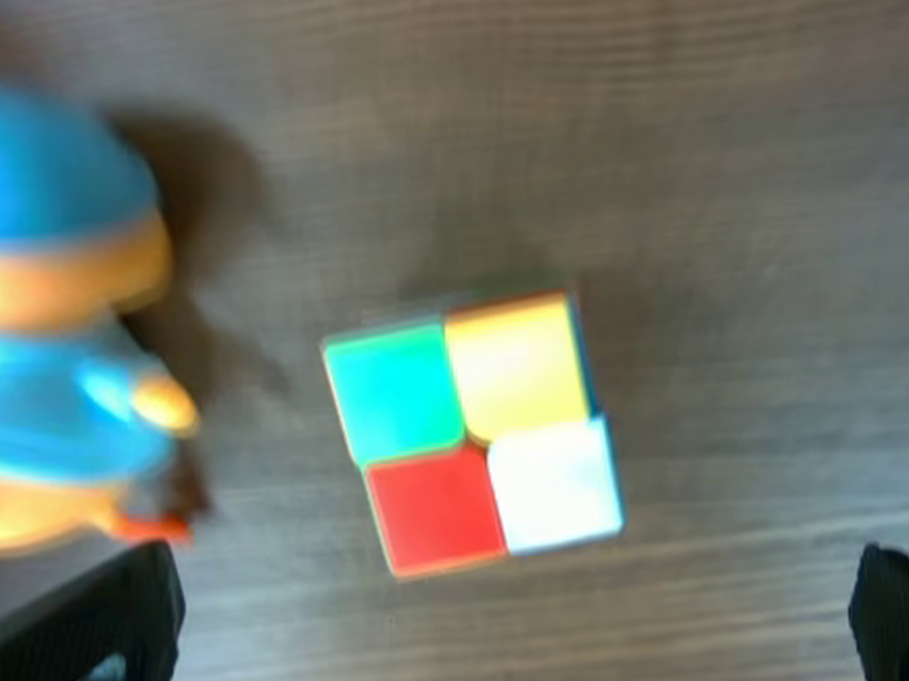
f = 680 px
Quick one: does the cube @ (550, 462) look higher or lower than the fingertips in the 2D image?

higher

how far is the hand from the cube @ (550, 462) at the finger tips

4.0 cm

